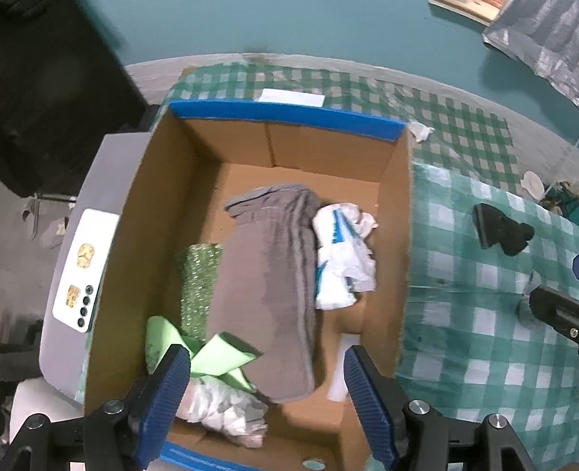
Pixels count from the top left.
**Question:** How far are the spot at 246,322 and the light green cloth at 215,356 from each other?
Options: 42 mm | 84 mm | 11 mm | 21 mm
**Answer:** 42 mm

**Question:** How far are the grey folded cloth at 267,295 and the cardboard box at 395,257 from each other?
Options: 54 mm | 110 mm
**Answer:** 110 mm

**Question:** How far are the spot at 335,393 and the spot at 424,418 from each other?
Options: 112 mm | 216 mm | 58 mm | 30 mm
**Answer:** 216 mm

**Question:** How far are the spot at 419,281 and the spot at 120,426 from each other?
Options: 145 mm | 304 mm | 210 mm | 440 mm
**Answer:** 304 mm

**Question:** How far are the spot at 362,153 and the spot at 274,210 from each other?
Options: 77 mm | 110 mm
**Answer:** 110 mm

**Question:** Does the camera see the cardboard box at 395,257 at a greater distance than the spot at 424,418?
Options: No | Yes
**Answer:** Yes

